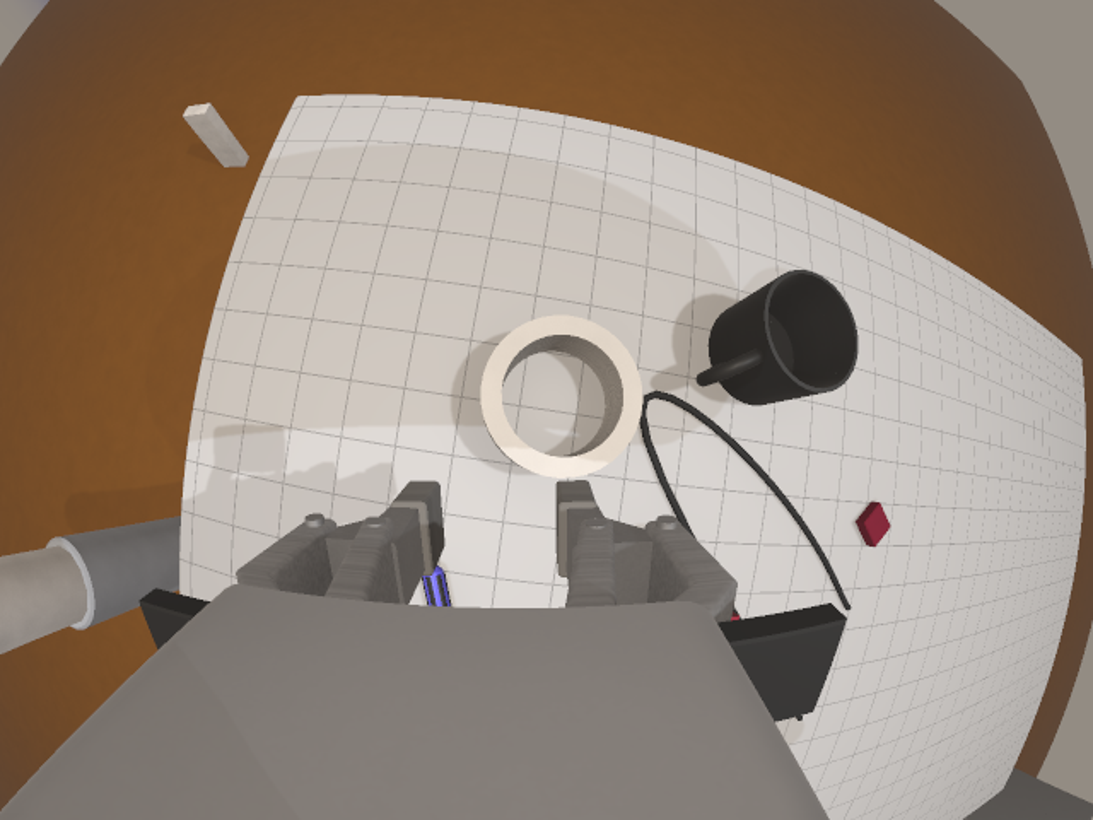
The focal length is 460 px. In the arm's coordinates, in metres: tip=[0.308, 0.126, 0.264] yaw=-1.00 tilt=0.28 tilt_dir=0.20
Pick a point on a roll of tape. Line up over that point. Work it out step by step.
Roll of tape: at (610, 378)
Going straight down, the gripper lands at: (493, 479)
Error right in the image ≈ 0.077 m
Error up in the image ≈ 0.067 m
Image right, in the arm's axes = (cos(yaw), sin(yaw)) = (cos(-1.00), sin(-1.00)) = (0.540, -0.841)
Image up, in the arm's axes = (-sin(yaw), cos(yaw)) = (0.841, 0.540)
Move = error right * image right + error up * image up = 0.077 * (0.540, -0.841) + 0.067 * (0.841, 0.540) = (0.098, -0.029) m
Target = tip + move = (0.308, 0.126) + (0.098, -0.029) = (0.406, 0.097) m
Distance to move = sqrt(0.098^2 + (-0.029)^2) = 0.102 m
Already lined up (within 0.02 m)? 0.102 >= 0.02, so no
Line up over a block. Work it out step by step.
Block: at (873, 523)
Going straight down, the gripper lands at: (493, 479)
Error right in the image ≈ 0.334 m
Error up in the image ≈ -0.055 m
Image right, in the arm's axes = (cos(yaw), sin(yaw)) = (cos(-1.00), sin(-1.00)) = (0.540, -0.841)
Image up, in the arm's axes = (-sin(yaw), cos(yaw)) = (0.841, 0.540)
Move = error right * image right + error up * image up = 0.334 * (0.540, -0.841) + (-0.055) * (0.841, 0.540) = (0.134, -0.311) m
Target = tip + move = (0.308, 0.126) + (0.134, -0.311) = (0.442, -0.185) m
Distance to move = sqrt(0.134^2 + (-0.311)^2) = 0.339 m
Already lined up (within 0.02 m)? 0.339 >= 0.02, so no
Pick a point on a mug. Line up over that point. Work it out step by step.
Mug: at (798, 335)
Going straight down, the gripper lands at: (493, 479)
Error right in the image ≈ 0.247 m
Error up in the image ≈ 0.110 m
Image right, in the arm's axes = (cos(yaw), sin(yaw)) = (cos(-1.00), sin(-1.00)) = (0.540, -0.841)
Image up, in the arm's axes = (-sin(yaw), cos(yaw)) = (0.841, 0.540)
Move = error right * image right + error up * image up = 0.247 * (0.540, -0.841) + 0.110 * (0.841, 0.540) = (0.226, -0.148) m
Target = tip + move = (0.308, 0.126) + (0.226, -0.148) = (0.534, -0.022) m
Distance to move = sqrt(0.226^2 + (-0.148)^2) = 0.270 m
Already lined up (within 0.02 m)? 0.270 >= 0.02, so no
